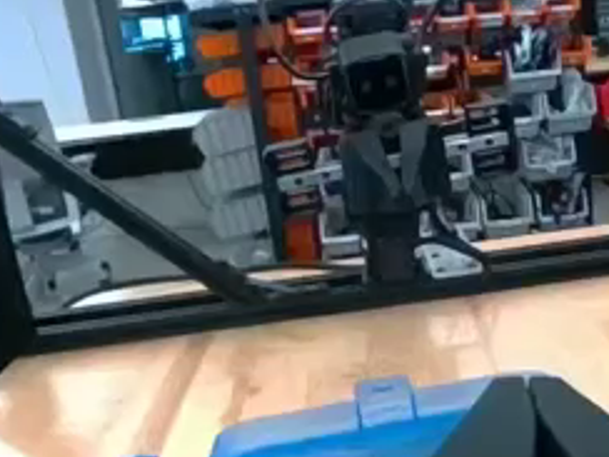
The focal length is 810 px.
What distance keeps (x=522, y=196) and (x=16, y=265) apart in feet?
5.558

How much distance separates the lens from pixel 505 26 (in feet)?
6.897

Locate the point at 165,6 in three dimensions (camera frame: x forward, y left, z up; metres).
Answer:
(4.344, 0.675, 1.124)

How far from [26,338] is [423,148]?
413 mm

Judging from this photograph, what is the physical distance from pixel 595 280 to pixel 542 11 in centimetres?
155.2

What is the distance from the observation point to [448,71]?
2179 millimetres

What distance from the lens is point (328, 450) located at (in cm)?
40.3

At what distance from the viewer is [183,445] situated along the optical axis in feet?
1.784

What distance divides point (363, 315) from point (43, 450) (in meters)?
0.283

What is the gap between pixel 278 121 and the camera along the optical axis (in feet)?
8.591

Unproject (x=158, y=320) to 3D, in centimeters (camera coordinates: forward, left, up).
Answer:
(76.1, 12.7, -8.4)

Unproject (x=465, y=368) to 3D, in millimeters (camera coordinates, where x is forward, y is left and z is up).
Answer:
(580, -119, -103)

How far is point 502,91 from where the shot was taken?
2.145 metres

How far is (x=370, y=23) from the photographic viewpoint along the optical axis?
0.605m

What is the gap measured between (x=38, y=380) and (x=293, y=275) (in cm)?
24.9

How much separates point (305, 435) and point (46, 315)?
475 millimetres

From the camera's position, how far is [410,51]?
58.5cm

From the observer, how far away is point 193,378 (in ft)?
2.137
